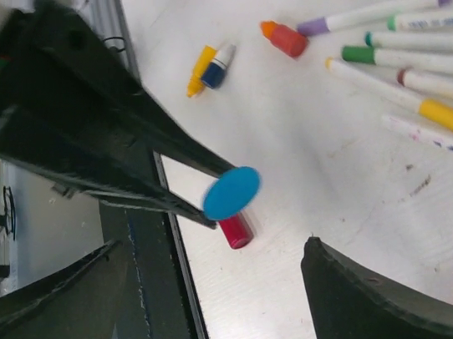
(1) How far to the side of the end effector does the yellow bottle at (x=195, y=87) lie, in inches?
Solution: left 0.9
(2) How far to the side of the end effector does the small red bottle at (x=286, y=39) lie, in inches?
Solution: right 2.5
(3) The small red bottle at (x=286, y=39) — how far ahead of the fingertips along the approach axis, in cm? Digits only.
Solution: 24.3
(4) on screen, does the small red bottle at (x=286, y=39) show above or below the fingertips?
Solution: above
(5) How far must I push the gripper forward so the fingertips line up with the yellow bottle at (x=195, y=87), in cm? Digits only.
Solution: 28.5
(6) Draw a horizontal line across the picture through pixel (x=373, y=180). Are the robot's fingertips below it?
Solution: yes
